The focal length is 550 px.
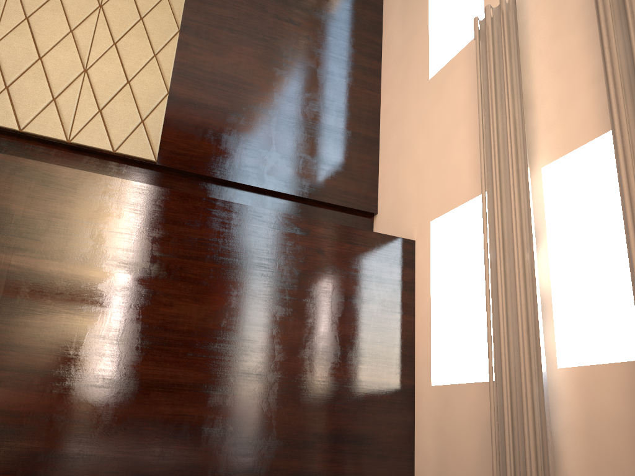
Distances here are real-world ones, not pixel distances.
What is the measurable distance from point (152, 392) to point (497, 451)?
1.86 meters

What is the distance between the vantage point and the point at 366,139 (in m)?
4.89

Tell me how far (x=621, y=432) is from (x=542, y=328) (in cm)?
62

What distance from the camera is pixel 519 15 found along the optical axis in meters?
3.40

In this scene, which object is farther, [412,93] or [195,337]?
[412,93]

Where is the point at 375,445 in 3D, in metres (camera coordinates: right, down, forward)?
(0.37, 1.31, 3.48)

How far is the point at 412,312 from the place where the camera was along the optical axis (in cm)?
387

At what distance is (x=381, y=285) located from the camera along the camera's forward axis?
3827mm

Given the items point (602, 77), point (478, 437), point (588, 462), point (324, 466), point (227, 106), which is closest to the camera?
point (588, 462)

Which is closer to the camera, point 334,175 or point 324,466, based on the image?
point 324,466

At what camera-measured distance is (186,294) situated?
3.28m

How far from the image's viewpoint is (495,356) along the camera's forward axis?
294cm

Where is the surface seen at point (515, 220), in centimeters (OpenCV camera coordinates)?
(106, -9, 294)

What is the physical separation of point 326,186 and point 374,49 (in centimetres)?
157

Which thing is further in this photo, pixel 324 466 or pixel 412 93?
pixel 412 93

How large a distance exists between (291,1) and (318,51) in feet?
1.74

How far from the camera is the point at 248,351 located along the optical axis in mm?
3333

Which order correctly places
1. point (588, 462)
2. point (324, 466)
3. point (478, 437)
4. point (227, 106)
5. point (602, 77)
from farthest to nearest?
point (227, 106), point (324, 466), point (478, 437), point (602, 77), point (588, 462)

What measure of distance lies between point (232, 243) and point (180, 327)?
0.62 meters

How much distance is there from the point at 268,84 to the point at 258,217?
1.55m

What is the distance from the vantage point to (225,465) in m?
3.10

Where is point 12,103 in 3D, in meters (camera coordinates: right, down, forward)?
(-2.08, -0.92, 3.76)

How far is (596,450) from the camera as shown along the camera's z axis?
235 centimetres
